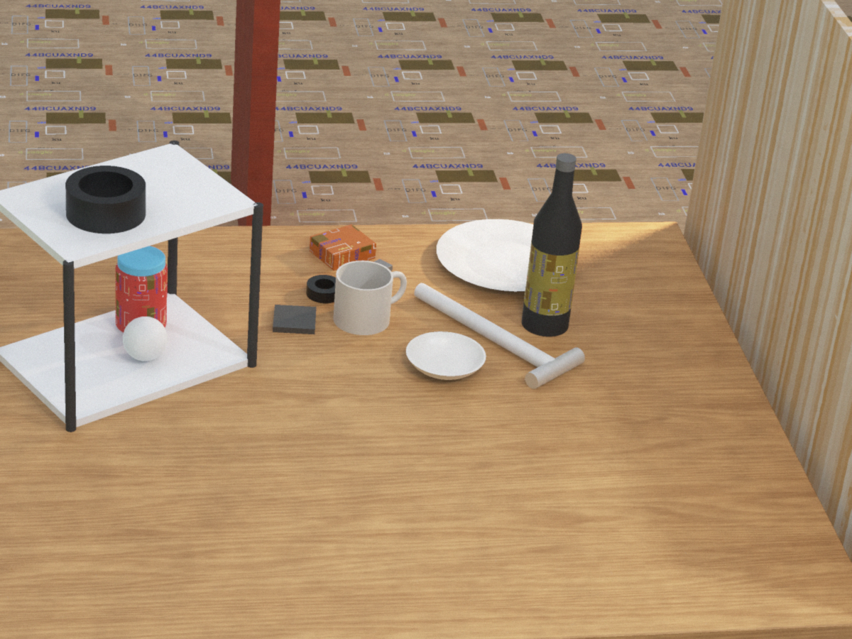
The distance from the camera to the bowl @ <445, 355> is 10.5 ft.
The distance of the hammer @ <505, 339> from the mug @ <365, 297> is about 0.7 ft.
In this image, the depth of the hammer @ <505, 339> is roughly 10.6 ft.
